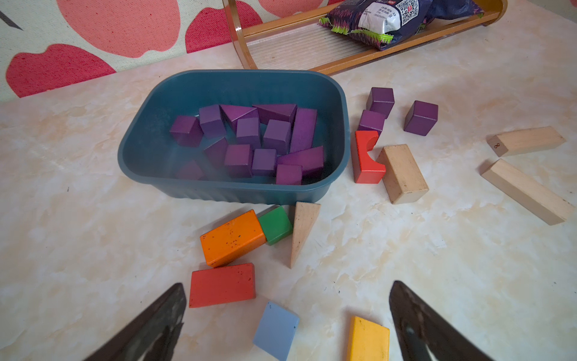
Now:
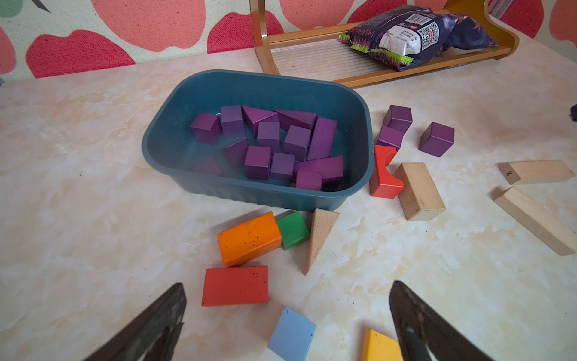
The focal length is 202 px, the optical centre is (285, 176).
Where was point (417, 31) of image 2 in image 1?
[396, 5]
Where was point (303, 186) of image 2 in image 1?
[283, 181]
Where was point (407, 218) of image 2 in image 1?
[392, 202]
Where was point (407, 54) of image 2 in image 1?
[387, 32]
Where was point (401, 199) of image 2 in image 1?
[385, 184]
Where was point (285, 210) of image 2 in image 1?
[268, 206]
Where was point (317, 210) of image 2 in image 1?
[298, 203]
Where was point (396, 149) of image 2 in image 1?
[378, 132]
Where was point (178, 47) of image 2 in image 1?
[156, 50]
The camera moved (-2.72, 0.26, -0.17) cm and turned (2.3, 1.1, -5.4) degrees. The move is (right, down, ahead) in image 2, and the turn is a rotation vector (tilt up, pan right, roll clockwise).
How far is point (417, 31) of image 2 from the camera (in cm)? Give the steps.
Match in image 1: (396, 5)
Lens distortion: small, but non-square pixels can throw off triangulation
Estimated depth ~ 32.1 cm
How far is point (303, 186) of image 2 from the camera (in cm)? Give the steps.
Match in image 1: (283, 181)
Lens distortion: small
With the camera's turn undone = (283, 181) rotated by (-2.3, -1.1, 5.4) degrees = (278, 189)
Parallax in x = 278 - 303 = -25 px
Pixels from centre = 278 - 285 = -7 px
Depth = (focal length * move right - pixels from centre * move ahead) / parallax = (202 * (-2.72) - (-7) * (-0.17)) / (-25) = (-549.44 - 1.19) / (-25) = -550.63 / (-25) = 22.0 cm
